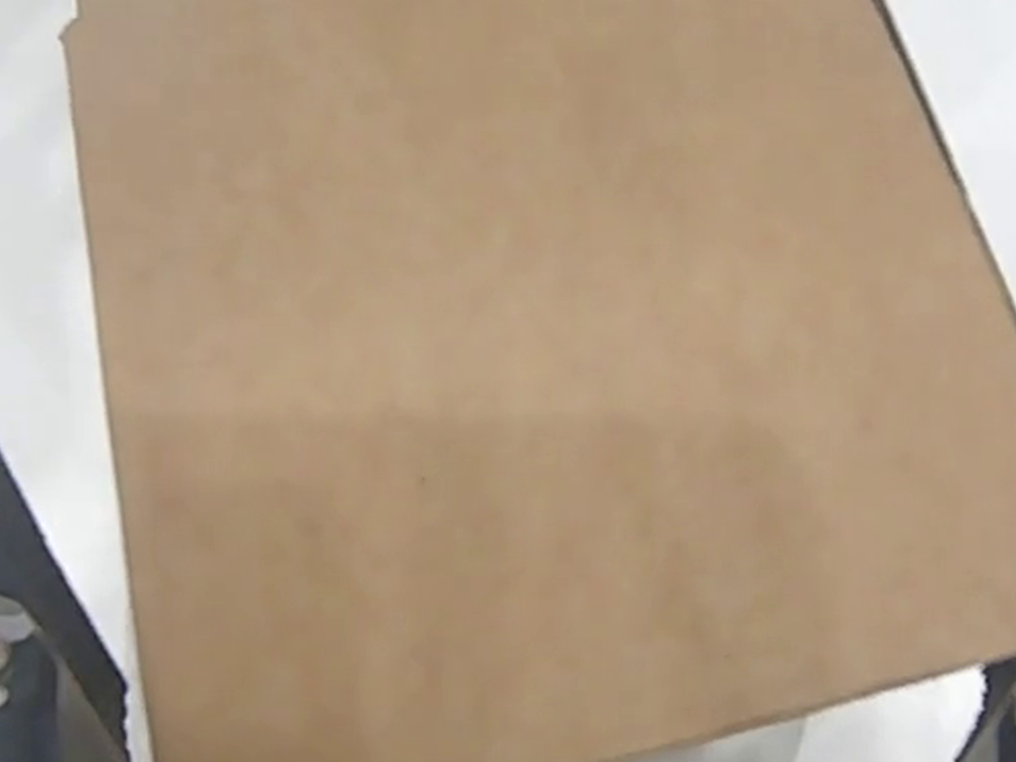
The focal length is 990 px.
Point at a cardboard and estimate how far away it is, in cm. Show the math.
Location: (572, 382)
Edges: (112, 430), (964, 199)
Apparent size = √((964 - 112)² + (430 - 199)²) = 883 px
Physical size ≈ 8.1 cm
Depth = focal length · physical size / apparent size = 990 · 8.1 / 883 = 9.1 cm
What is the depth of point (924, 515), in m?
0.083
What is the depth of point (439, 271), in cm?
8.9
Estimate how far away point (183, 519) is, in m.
0.082
